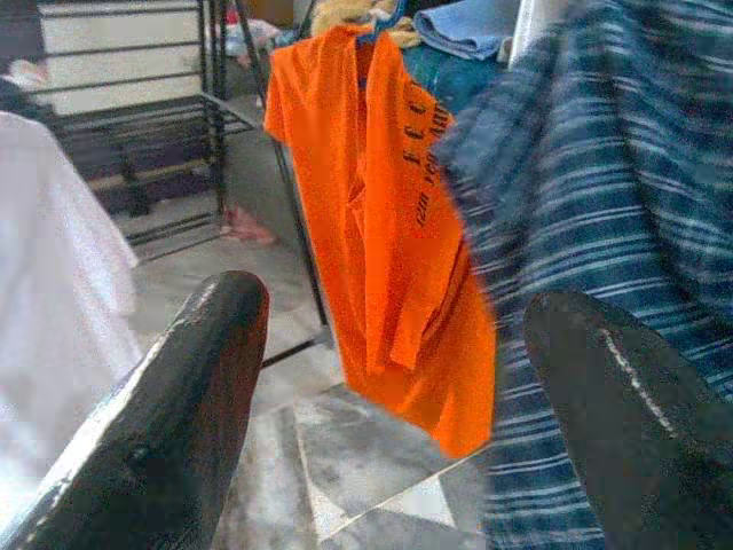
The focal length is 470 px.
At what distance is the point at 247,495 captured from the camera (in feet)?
2.814

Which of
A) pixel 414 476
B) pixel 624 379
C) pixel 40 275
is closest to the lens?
pixel 624 379

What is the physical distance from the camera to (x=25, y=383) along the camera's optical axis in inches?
15.18

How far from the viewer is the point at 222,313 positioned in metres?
0.078

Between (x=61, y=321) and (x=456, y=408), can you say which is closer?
(x=61, y=321)

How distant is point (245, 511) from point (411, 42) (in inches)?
35.45

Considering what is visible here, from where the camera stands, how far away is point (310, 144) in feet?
1.978

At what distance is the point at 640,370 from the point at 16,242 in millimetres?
442

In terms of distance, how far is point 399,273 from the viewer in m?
0.566

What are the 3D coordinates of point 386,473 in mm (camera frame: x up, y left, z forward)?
(-384, -30, 889)

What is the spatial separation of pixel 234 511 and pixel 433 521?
358 mm

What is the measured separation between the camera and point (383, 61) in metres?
0.485

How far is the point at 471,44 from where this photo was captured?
785 millimetres

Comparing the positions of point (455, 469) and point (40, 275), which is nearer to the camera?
point (40, 275)

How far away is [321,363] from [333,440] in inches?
8.14

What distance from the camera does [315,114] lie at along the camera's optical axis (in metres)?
0.577

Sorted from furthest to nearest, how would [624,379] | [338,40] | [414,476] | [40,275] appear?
[414,476]
[338,40]
[40,275]
[624,379]

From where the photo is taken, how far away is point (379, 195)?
53.3 centimetres

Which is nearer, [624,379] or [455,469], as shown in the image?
[624,379]

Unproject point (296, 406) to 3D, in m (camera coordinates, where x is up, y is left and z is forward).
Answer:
(-0.289, 0.163, 1.011)

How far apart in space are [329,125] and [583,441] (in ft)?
1.785

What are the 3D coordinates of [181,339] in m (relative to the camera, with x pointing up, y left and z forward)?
(-0.010, 0.028, 0.069)

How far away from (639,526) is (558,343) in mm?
33
